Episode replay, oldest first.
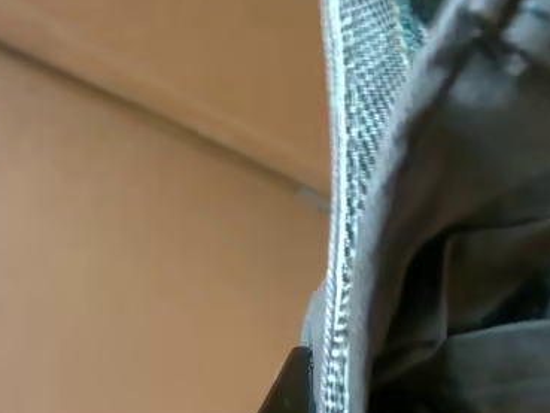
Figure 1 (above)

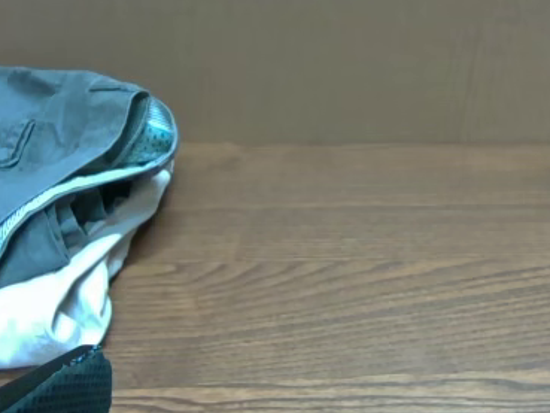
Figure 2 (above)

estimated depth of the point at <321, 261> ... 40.7 cm.
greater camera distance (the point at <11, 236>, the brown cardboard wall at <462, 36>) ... The brown cardboard wall at <462, 36>.
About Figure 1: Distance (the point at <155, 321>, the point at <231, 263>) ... 10.3 cm.
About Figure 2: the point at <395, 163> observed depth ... 56.4 cm.
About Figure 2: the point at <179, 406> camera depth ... 29.2 cm.
